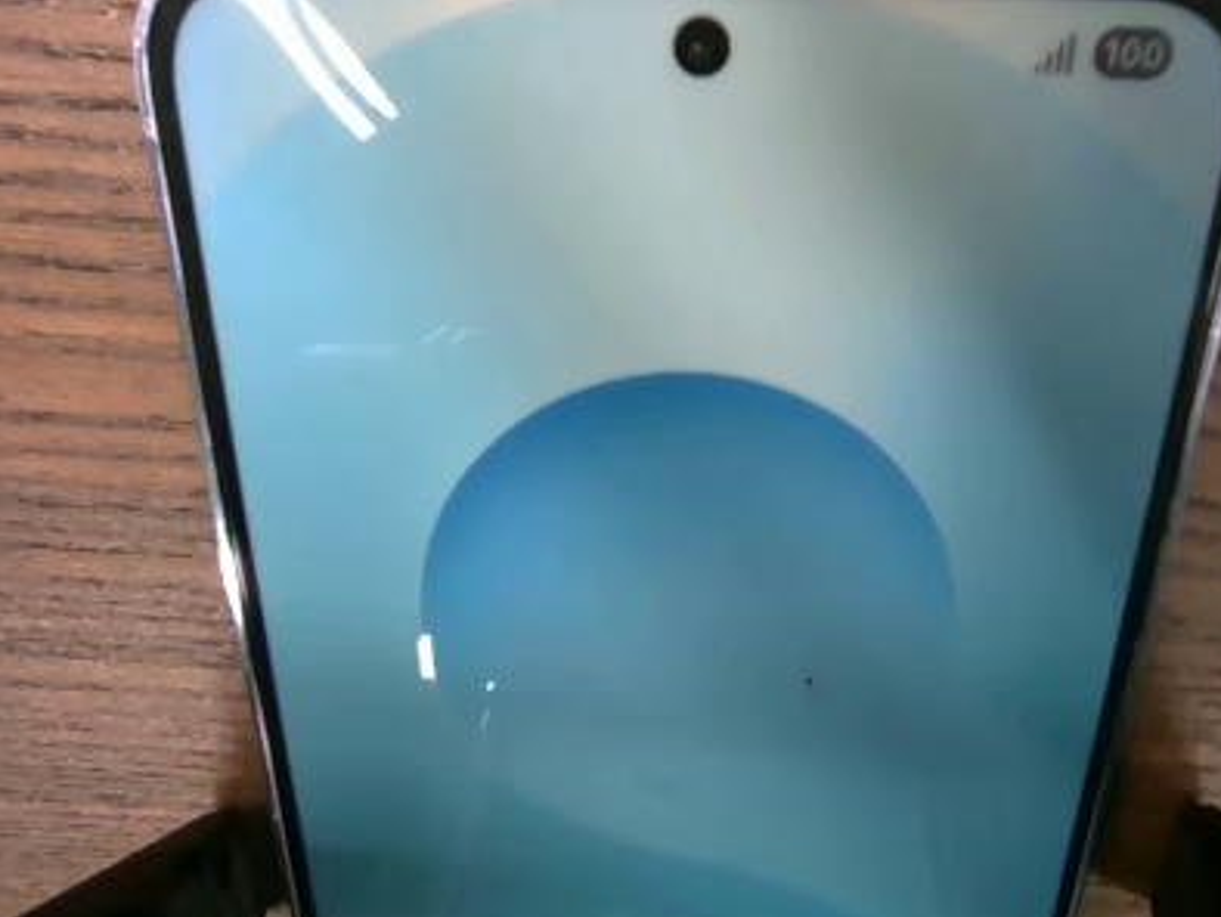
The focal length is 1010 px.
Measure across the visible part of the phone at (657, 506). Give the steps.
Actual size ≈ 7.7 cm
Endpoints: (218, 506), (1172, 506)
Apparent size = 1172 - 218 = 954 px
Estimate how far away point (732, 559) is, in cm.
8.0
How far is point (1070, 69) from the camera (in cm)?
6.8
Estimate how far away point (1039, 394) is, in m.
0.08
